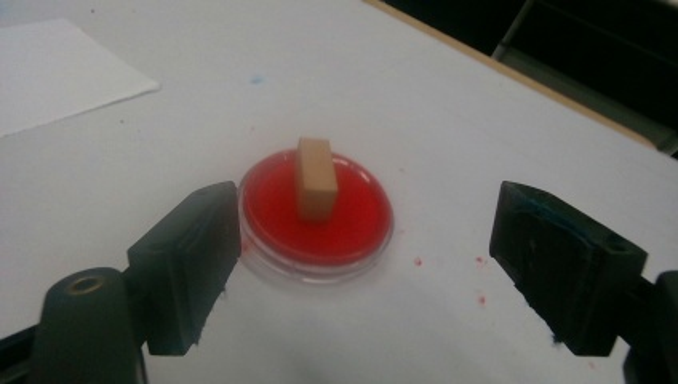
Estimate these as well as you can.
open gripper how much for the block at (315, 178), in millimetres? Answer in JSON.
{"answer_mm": 17}

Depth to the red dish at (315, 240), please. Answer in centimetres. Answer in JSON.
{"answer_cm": 15.7}

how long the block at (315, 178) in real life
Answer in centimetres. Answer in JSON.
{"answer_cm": 4.0}

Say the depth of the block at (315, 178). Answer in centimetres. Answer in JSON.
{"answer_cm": 15.1}

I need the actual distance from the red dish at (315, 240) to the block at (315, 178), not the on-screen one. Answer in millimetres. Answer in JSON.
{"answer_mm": 28}

